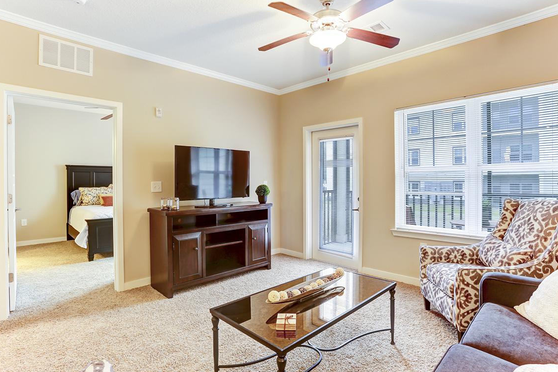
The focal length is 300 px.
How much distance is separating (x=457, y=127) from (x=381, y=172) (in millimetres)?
926

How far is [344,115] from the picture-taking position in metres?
4.03

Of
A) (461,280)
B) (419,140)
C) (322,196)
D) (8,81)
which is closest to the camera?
(461,280)

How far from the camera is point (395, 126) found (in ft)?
11.6

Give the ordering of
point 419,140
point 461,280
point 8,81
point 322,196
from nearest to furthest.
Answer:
point 461,280 < point 8,81 < point 419,140 < point 322,196

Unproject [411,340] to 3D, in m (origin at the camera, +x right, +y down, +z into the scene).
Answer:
(0.99, 1.15, 2.21)

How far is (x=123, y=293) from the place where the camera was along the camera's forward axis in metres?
3.18

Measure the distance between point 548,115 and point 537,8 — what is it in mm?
914

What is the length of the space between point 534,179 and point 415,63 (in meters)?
1.69

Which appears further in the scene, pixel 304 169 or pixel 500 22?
pixel 304 169

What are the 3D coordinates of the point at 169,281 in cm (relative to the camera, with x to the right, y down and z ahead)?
(-113, 99, 306)

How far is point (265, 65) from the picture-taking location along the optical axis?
3.76 metres

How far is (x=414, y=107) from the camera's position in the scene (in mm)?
3370

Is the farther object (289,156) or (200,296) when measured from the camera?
(289,156)

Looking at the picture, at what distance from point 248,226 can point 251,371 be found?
6.76ft

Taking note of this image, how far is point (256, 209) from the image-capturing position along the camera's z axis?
392 cm

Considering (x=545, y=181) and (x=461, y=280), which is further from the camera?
(x=545, y=181)

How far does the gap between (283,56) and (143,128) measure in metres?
1.83

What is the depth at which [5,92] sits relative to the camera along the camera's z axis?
8.47 ft

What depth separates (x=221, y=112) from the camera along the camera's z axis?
4137 mm

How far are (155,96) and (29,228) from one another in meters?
4.19

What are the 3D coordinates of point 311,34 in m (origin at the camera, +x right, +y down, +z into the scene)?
(0.26, -1.20, 2.36)

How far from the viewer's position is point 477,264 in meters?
2.56
